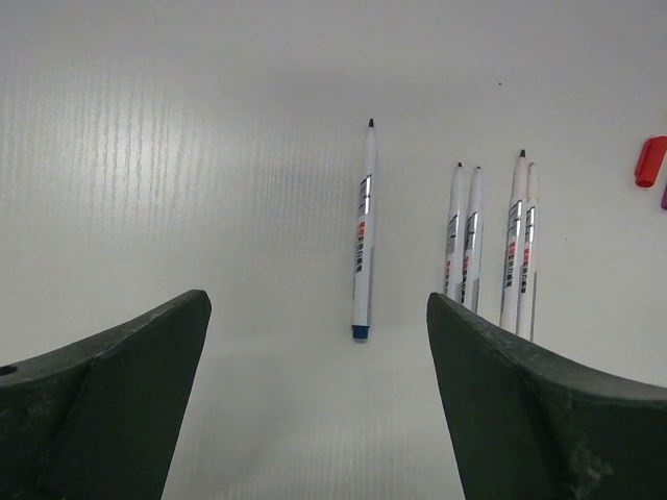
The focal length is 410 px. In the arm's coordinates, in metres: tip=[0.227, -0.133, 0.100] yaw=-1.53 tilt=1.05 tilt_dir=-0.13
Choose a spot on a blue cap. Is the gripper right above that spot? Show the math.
Blue cap: pixel (360, 332)
Going straight down, the gripper lands at: (295, 309)
Gap right in the picture ≈ 0.037 m
Gap up in the picture ≈ -0.014 m
Picture right, in the arm's axes = (cos(yaw), sin(yaw)) = (cos(-1.53), sin(-1.53)) = (0.041, -0.999)
Picture up, in the arm's axes = (-sin(yaw), cos(yaw)) = (0.999, 0.041)
Move = gap right × picture right + gap up × picture up = 0.037 × (0.041, -0.999) + (-0.014) × (0.999, 0.041) = (-0.012, -0.038) m
Goal = tip + move = (0.227, -0.133) + (-0.012, -0.038) = (0.215, -0.171) m
Distance to move = √((-0.012)² + (-0.038)²) = 0.040 m
Lined up (within 0.02 m)? 0.040 ≥ 0.02, so no
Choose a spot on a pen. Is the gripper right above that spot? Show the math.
Pen: pixel (367, 202)
Going straight down, the gripper lands at: (295, 309)
Gap right in the picture ≈ 0.043 m
Gap up in the picture ≈ 0.064 m
Picture right, in the arm's axes = (cos(yaw), sin(yaw)) = (cos(-1.53), sin(-1.53)) = (0.041, -0.999)
Picture up, in the arm's axes = (-sin(yaw), cos(yaw)) = (0.999, 0.041)
Move = gap right × picture right + gap up × picture up = 0.043 × (0.041, -0.999) + 0.064 × (0.999, 0.041) = (0.066, -0.040) m
Goal = tip + move = (0.227, -0.133) + (0.066, -0.040) = (0.293, -0.173) m
Distance to move = √(0.066² + (-0.040)²) = 0.077 m
Lined up (within 0.02 m)? 0.077 ≥ 0.02, so no
